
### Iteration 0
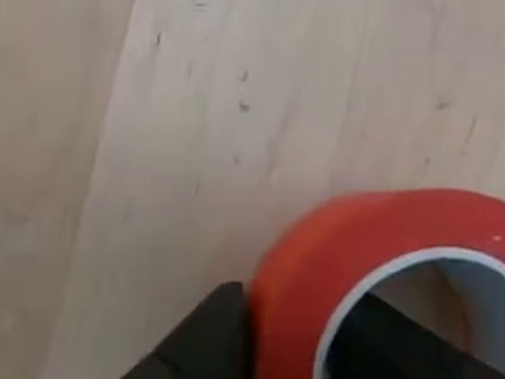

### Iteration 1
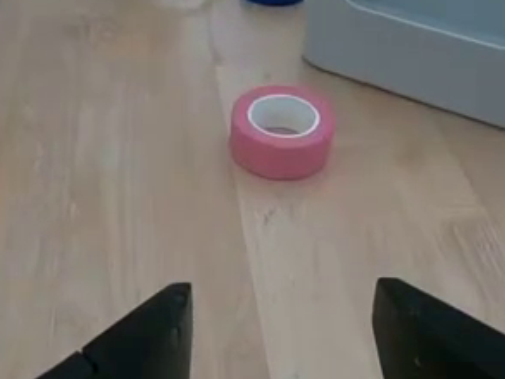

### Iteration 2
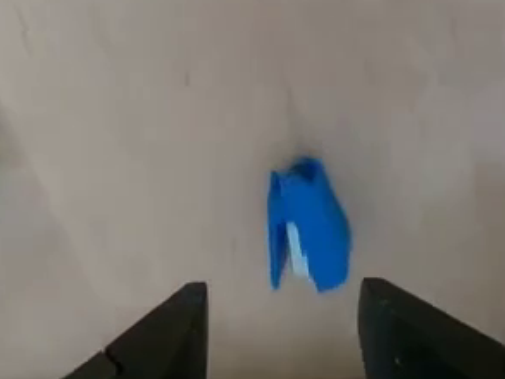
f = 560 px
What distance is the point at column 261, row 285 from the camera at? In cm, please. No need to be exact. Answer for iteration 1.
27

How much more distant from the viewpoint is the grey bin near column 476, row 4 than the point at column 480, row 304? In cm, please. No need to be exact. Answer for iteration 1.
18

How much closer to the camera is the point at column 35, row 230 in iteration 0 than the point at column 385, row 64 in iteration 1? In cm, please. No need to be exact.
28

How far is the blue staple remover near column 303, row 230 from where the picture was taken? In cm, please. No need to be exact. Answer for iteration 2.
17

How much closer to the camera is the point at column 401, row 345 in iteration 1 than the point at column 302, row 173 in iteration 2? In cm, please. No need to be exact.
8

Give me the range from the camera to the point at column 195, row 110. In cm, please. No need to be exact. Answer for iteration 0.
11

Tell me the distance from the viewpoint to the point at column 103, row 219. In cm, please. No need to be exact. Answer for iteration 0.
11

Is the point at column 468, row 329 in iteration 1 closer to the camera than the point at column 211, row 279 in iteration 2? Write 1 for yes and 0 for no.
1

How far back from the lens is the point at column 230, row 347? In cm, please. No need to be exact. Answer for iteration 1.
25

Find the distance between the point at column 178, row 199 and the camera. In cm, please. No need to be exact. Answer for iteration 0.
11

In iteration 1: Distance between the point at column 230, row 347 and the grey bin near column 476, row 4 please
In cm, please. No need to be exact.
36

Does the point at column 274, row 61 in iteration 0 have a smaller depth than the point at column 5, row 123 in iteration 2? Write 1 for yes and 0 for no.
1

